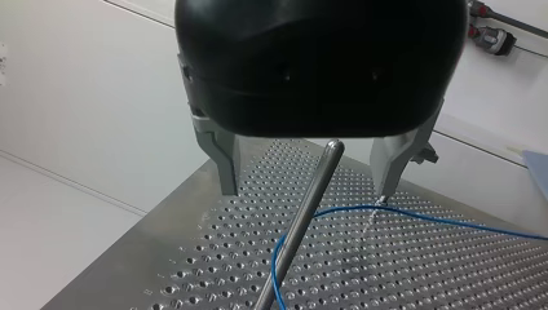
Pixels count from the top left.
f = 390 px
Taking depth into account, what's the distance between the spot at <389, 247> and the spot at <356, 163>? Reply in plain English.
26.0 cm or so.
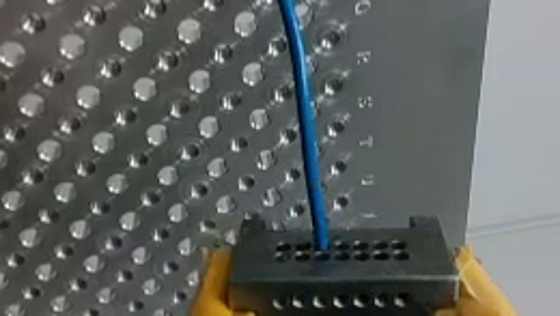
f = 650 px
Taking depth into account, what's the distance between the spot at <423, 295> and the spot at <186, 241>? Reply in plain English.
19.0 cm or so.
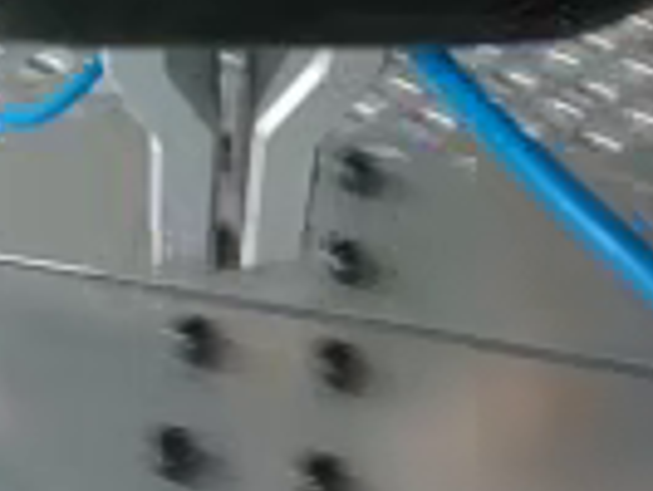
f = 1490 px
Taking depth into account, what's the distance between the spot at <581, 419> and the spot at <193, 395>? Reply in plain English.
8.0 cm or so.
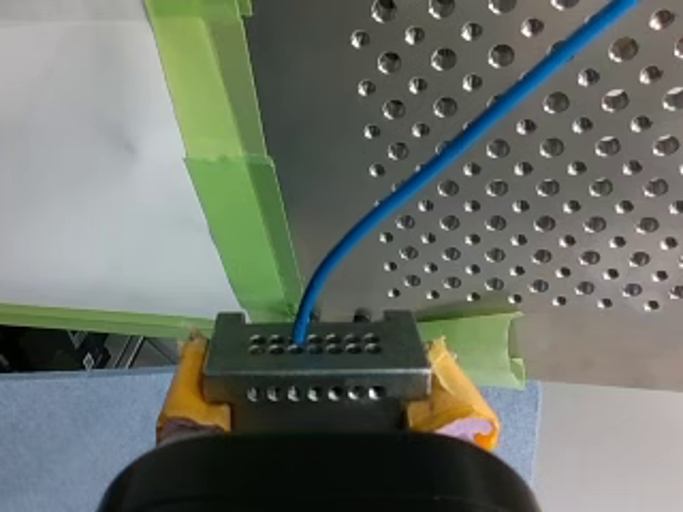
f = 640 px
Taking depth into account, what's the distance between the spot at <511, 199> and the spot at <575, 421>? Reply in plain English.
47.2 cm or so.
